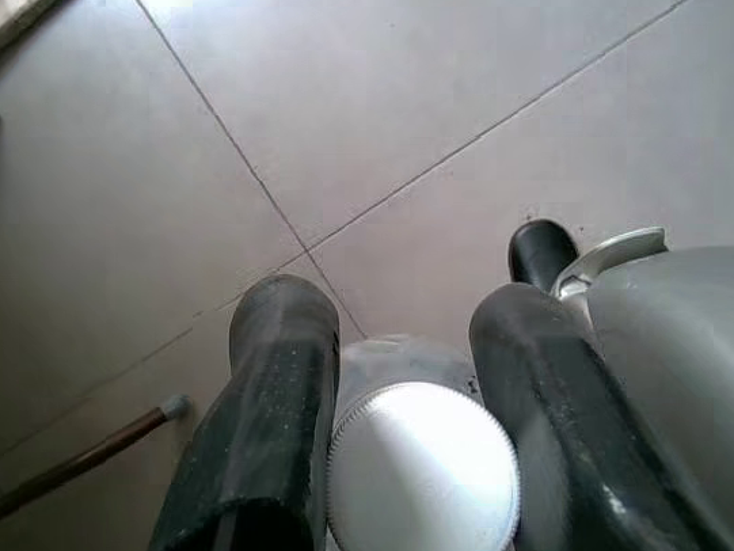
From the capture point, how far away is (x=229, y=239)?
2.243 feet

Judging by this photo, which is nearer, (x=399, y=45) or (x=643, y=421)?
(x=643, y=421)

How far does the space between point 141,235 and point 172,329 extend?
0.126m

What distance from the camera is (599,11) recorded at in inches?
23.02

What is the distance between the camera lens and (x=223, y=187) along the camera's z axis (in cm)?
67.2

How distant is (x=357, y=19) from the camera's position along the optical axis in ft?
2.008

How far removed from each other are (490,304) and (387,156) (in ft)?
1.838

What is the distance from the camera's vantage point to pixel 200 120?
65.8cm

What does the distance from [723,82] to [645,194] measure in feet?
0.447

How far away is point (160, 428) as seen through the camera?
76.2 cm

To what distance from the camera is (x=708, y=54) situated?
57.6 centimetres

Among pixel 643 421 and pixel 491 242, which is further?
pixel 491 242

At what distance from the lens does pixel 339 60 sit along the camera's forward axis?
0.623 m

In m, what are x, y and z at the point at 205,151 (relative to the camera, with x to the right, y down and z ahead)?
(-0.192, -0.149, 0.665)

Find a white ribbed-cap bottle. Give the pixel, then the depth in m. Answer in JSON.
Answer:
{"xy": [421, 485], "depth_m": 0.072}

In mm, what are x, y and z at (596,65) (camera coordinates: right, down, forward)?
(248, -226, 595)

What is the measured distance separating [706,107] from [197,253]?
0.602 m
